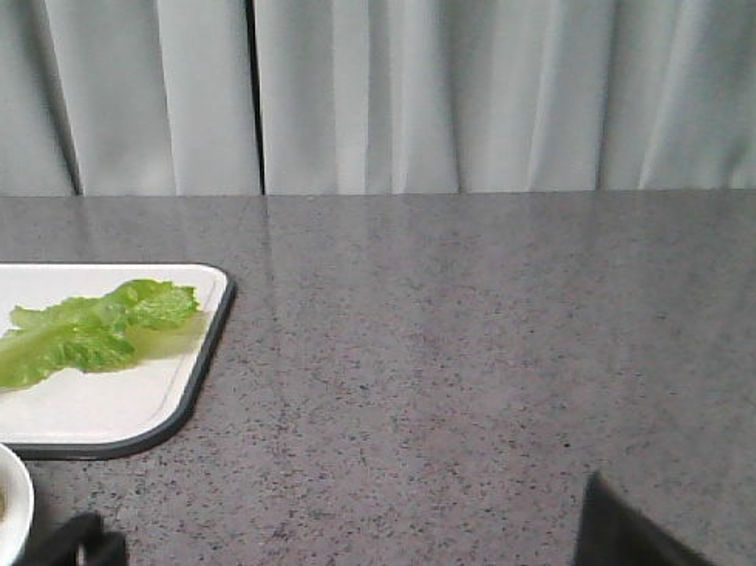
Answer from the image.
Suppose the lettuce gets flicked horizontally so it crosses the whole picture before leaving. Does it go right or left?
Right
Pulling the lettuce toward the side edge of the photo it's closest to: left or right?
Left
